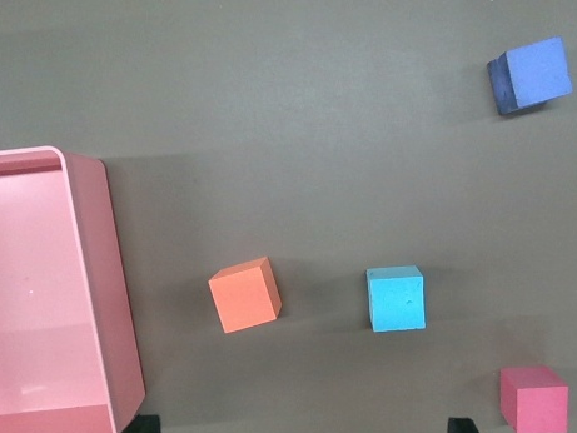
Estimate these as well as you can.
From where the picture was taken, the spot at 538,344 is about 56.3 cm away.
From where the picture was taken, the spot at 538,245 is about 55.2 cm away.
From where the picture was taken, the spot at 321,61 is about 55.6 cm away.
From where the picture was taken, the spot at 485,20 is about 53.4 cm away.
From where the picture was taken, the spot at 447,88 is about 54.5 cm away.
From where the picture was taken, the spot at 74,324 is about 61.2 cm away.
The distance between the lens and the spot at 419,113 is 55.0 cm.
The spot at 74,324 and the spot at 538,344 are 57.3 cm apart.
